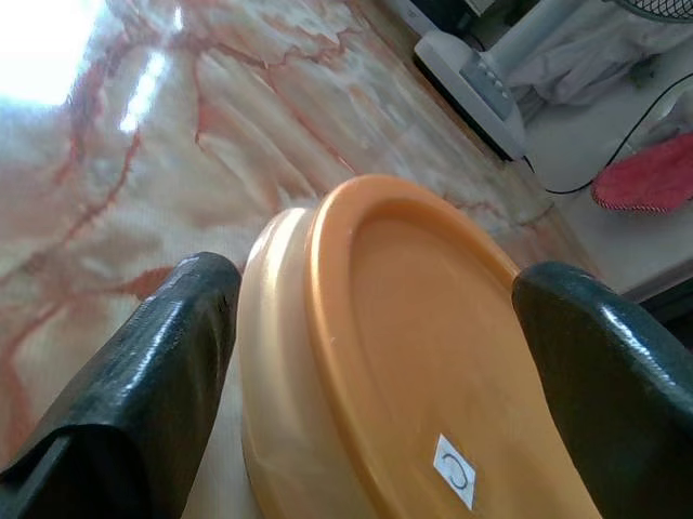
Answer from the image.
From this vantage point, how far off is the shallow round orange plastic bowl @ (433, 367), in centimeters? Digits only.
12.8
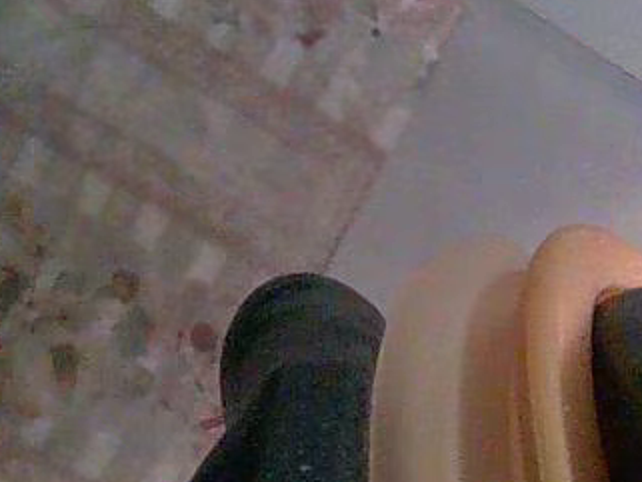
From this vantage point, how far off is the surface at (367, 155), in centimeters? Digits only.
67.1
